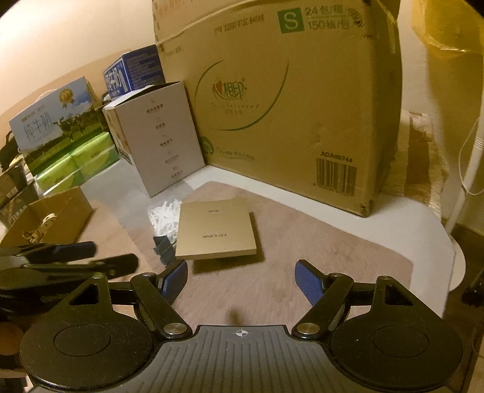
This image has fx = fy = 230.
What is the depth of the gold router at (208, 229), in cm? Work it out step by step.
Physical span ≈ 8.4 cm
Edges: (178, 232), (251, 225)
Span in the image = √((251 - 178)² + (232 - 225)²) = 73 px
Depth = focal length · physical span / span in the image = 230 · 8.4 / 73 = 26.5 cm
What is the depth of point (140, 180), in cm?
38.0
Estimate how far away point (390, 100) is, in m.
0.22
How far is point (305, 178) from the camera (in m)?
0.30
